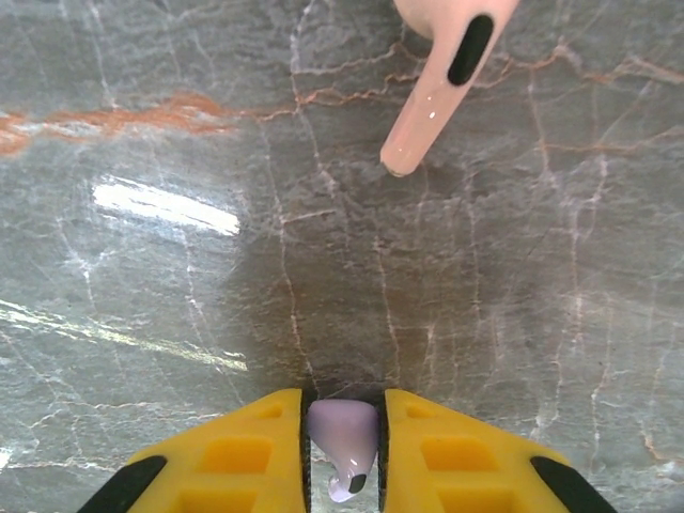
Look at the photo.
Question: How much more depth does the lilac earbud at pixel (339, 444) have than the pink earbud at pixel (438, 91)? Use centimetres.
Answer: ~4 cm

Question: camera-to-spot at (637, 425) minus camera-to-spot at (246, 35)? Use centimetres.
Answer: ~3 cm

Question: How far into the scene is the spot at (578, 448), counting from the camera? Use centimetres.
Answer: ~10 cm

